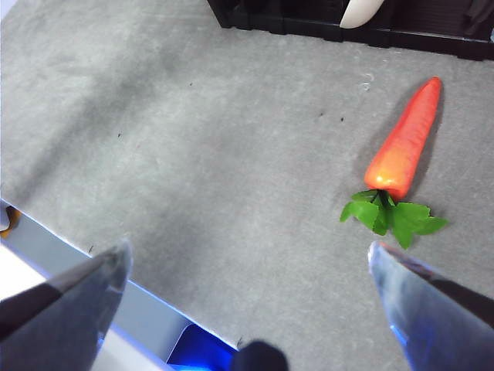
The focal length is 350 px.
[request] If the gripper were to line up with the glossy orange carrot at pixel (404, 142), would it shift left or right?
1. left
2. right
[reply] 2. right
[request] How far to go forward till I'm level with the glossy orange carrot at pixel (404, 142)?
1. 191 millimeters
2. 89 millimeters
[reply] 1. 191 millimeters
